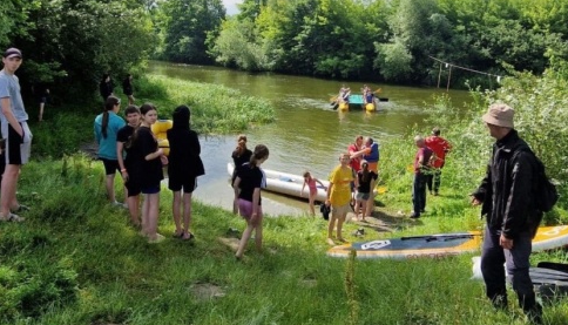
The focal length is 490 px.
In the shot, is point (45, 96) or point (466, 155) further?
point (45, 96)

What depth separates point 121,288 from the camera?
13.9 ft

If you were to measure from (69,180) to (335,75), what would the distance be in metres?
44.9

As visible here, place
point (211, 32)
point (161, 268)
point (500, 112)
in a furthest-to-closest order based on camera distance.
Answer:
point (211, 32) > point (161, 268) > point (500, 112)

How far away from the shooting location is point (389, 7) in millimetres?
54914

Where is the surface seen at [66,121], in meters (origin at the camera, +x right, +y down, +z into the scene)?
(-6.22, -1.18, 14.15)

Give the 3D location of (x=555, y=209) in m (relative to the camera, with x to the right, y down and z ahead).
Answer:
(3.93, 0.68, 7.07)

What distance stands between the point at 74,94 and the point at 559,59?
1430 cm

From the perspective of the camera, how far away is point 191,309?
13.0 ft

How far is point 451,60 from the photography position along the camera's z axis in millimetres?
45515

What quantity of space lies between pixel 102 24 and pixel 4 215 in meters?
11.0

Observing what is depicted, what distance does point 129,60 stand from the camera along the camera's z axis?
16790mm

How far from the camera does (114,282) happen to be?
4.39 meters

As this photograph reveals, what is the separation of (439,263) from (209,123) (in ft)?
48.7

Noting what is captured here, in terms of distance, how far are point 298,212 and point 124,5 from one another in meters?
9.93

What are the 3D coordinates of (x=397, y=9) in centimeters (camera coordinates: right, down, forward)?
(1211, -1630, 5200)

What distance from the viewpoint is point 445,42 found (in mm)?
46286

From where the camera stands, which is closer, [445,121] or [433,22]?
[445,121]

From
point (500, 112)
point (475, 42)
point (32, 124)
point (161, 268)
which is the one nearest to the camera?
point (500, 112)

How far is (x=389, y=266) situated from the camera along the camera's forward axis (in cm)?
543

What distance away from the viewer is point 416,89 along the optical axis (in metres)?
41.2

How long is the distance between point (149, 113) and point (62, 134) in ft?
27.8

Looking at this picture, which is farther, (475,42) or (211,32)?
(211,32)
